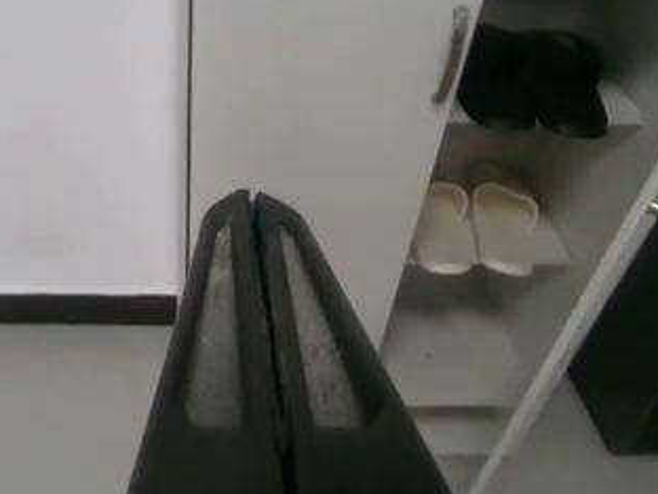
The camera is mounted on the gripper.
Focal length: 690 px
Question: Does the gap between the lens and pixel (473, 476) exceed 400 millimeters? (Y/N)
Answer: Y.

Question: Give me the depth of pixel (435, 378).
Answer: About 894 millimeters from the camera.

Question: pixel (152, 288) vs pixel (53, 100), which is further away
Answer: Pixel (152, 288) is the farther one.

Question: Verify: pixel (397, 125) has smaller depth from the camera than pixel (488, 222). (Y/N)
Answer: Y.

